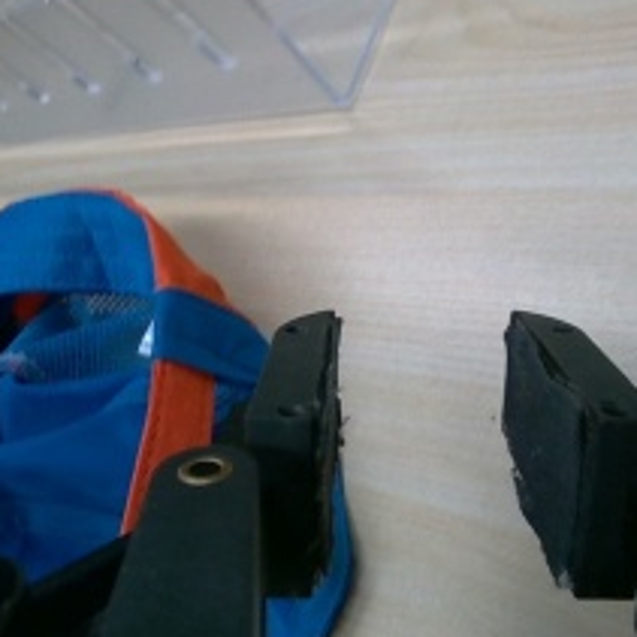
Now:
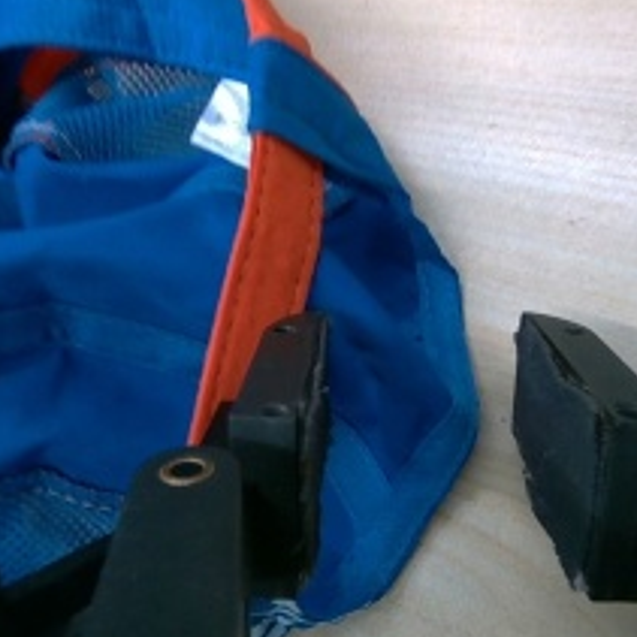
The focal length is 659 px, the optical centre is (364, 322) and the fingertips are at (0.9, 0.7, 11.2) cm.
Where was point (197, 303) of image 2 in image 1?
[118, 490]
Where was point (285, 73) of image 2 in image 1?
[180, 312]
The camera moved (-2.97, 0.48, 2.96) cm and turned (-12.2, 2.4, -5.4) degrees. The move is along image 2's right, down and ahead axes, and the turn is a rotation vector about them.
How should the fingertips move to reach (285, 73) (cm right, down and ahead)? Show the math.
In image 1: (180, 312)
Lens distortion: small
With the camera's turn undone = (180, 312) rotated by (12.2, -2.4, 5.4) degrees = (153, 148)
Disparity in x = 153 - 285 = -132 px
Pixels from centre = 153 - 364 = -211 px
Depth = (focal length * move right - pixels from centre * move ahead) / disparity = (659 * (-2.97) - (-211) * 2.96) / (-132) = (-1957.23 - (-624.56)) / (-132) = -1332.67 / (-132) = 10.1 cm
Right of the camera = (x - centre x) * depth / focal length = (285 - 364) * 10.1 / 659 = -1.2 cm
Down from the camera = (y - centre y) * depth / focal length = (73 - 322) * 10.1 / 659 = -3.8 cm
From the fingertips = (right, down, depth) - fingertips = (-1.2, -3.8, 10.1) - (0.9, 0.7, 11.2) = (-2.1, -4.5, -1.1) cm
Between the fingers? no
